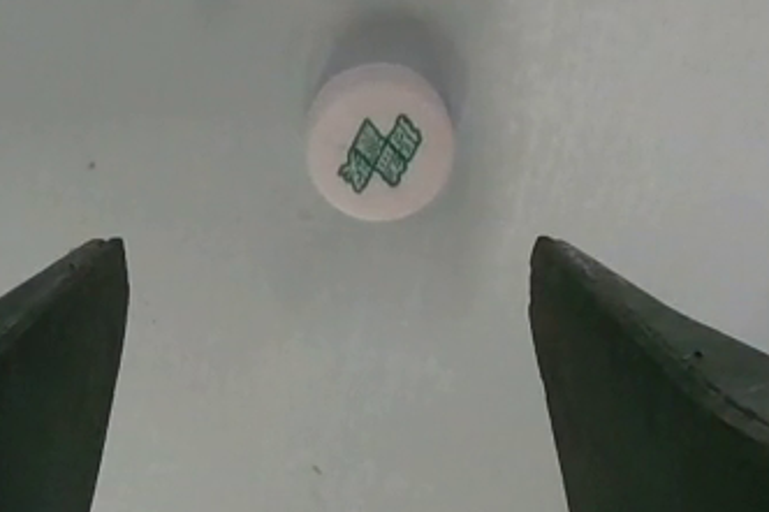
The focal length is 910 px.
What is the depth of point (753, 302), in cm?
20.2
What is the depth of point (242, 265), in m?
0.197
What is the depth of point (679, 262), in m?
0.198
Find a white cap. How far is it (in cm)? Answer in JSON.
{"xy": [381, 135], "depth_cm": 17.7}
